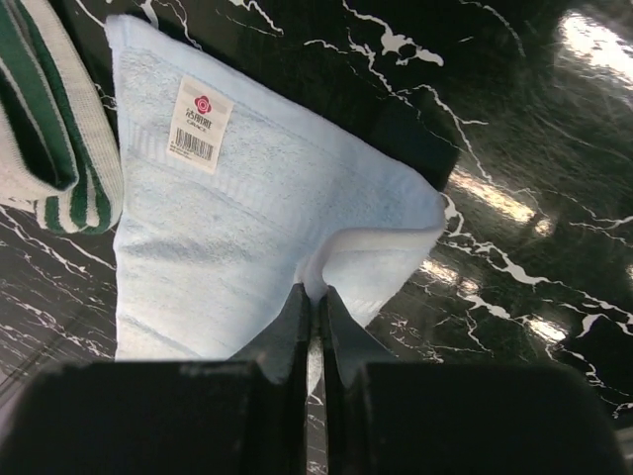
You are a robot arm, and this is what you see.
Q1. Which is farther out, the spot at <86, 59> or the spot at <78, 187>?
A1. It would be the spot at <78, 187>.

Q2. What is the distance between the camera and the spot at <43, 246> (millimeters)?
A2. 388 millimeters, roughly.

Q3. Estimate depth: the spot at <425, 118>. Report lengths in millimeters.
A3. 171 millimeters or so.

Q4. Tell me the distance between the spot at <43, 246> and the spot at <425, 118>. Report lengths in millimeters.
A4. Best guess: 398 millimeters.

Q5. please estimate depth for the spot at <355, 134>
Report lengths in millimeters.
A5. Somewhere near 188 millimeters.

Q6. Out of the spot at <598, 243> and the spot at <197, 176>, which is closer in?
A6. The spot at <598, 243> is nearer.

